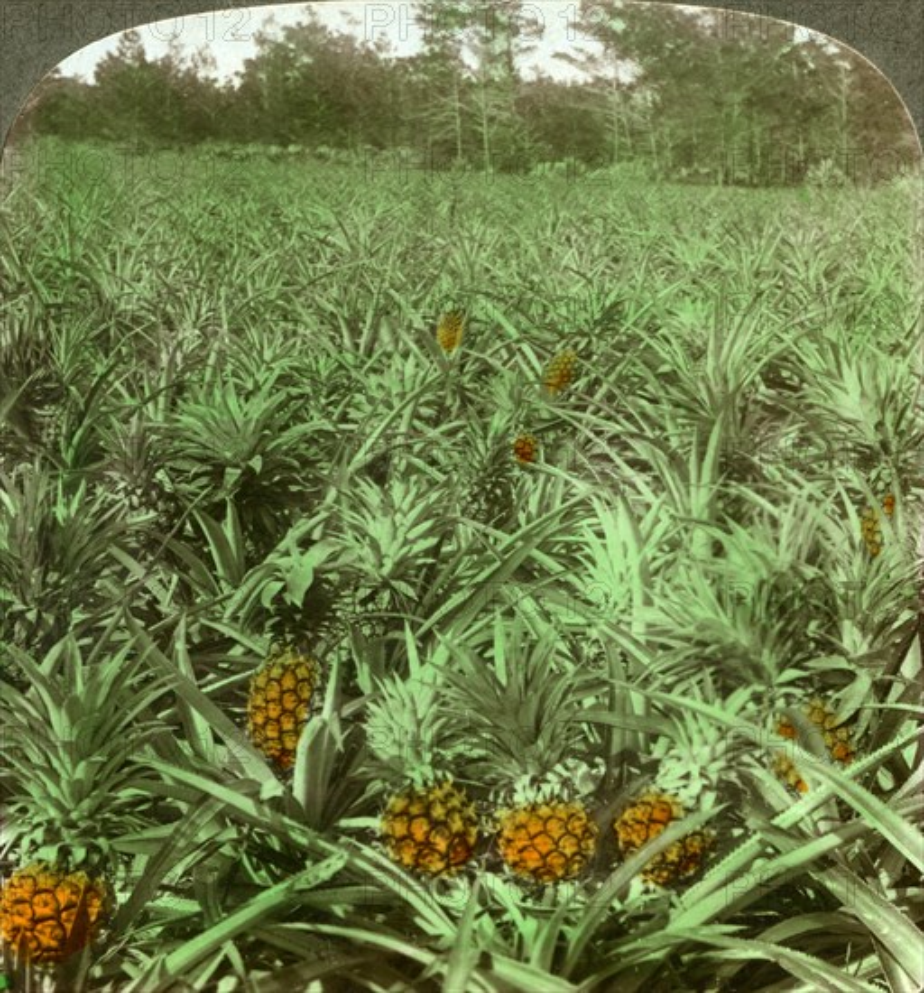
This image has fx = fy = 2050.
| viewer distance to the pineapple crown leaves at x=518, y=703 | 2.42 metres |
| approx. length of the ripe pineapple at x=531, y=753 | 0.32 metres |
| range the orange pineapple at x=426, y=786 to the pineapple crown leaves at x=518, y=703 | 0.15 metres |
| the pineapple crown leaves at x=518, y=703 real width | 0.20 metres |
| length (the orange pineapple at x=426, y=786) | 0.24 metres |
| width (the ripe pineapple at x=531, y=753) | 0.14 metres |
